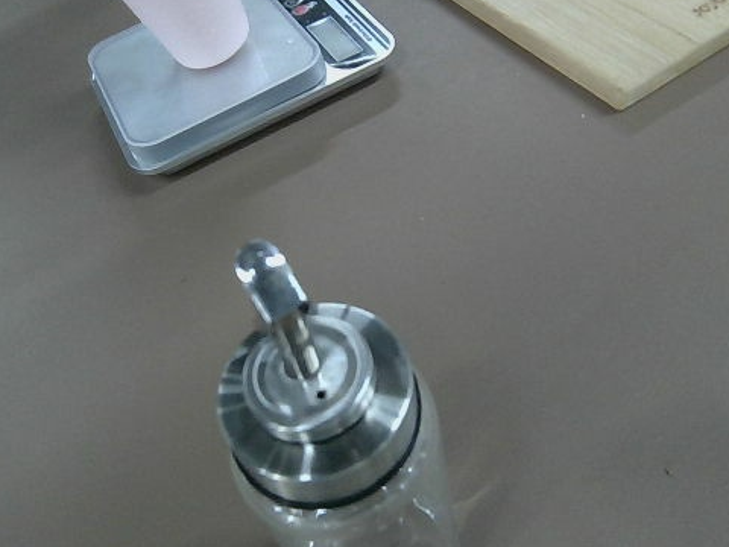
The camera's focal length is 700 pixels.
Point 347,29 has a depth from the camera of 51.4 cm.
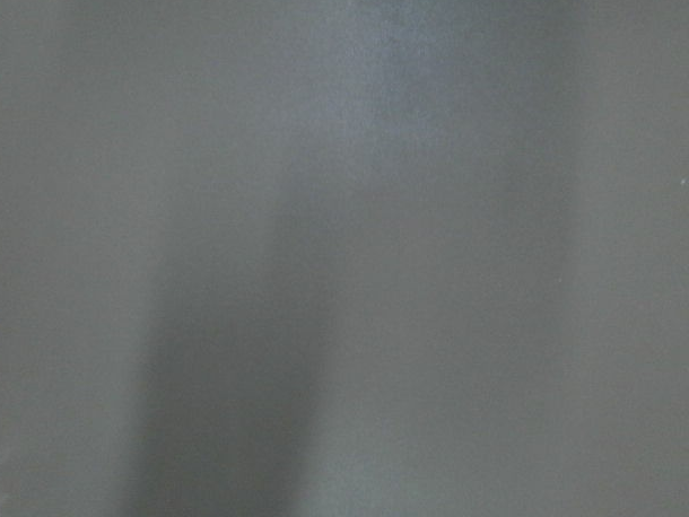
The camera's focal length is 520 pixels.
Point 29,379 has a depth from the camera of 30.7 cm.
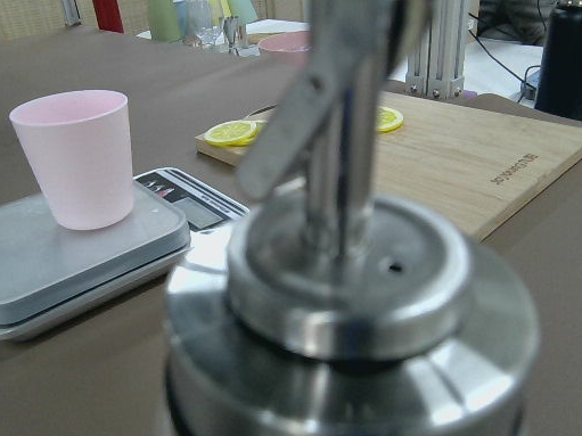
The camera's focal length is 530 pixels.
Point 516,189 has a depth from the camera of 42.3 cm.
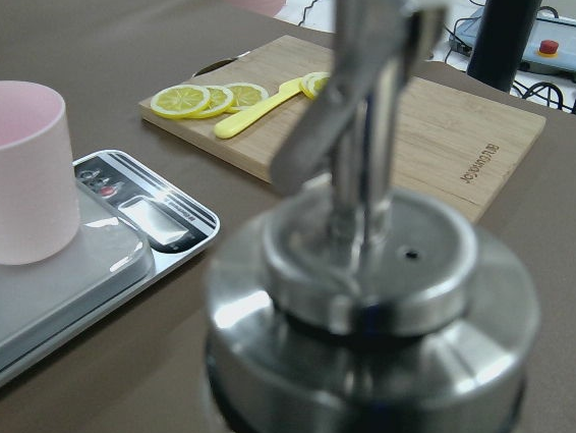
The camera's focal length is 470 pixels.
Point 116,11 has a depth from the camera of 70.6 cm.
